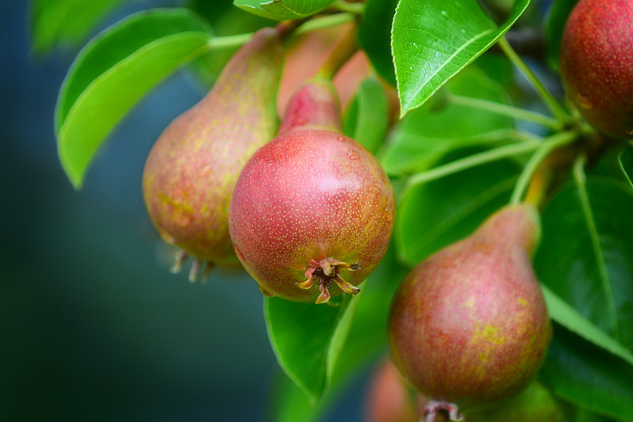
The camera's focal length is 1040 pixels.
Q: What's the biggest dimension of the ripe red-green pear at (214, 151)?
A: 8.4 centimeters
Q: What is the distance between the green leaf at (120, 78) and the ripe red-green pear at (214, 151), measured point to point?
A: 6.1 centimeters
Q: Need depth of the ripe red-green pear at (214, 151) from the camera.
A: 36.5 centimeters
